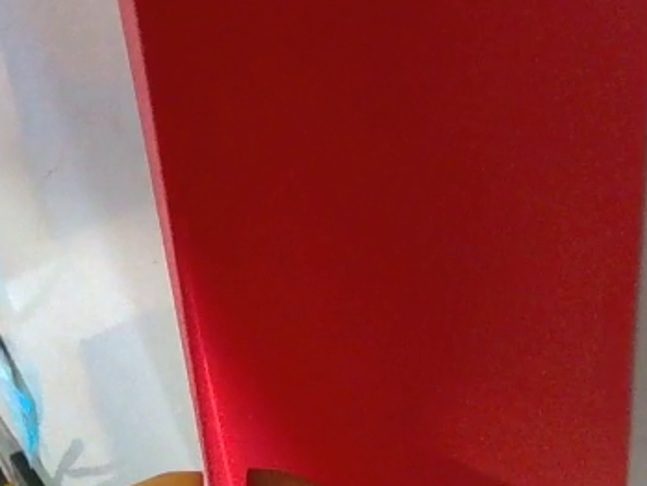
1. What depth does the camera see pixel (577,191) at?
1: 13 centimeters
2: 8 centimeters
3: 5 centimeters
2
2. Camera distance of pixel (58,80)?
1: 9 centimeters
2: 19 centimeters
2
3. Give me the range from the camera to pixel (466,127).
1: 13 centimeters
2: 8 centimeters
2
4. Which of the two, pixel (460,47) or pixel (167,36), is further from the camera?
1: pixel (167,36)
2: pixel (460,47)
1
